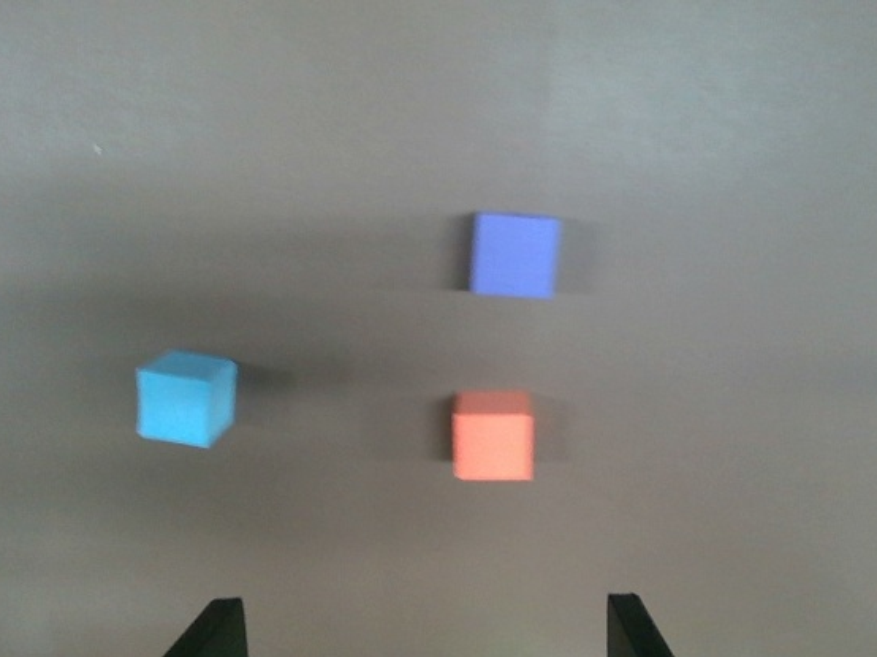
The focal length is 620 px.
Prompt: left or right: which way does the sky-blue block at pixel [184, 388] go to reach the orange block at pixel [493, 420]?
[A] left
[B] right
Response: B

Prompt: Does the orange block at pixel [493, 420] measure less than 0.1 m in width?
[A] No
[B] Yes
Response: B

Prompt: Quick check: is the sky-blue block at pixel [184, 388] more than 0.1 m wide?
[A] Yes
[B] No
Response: B

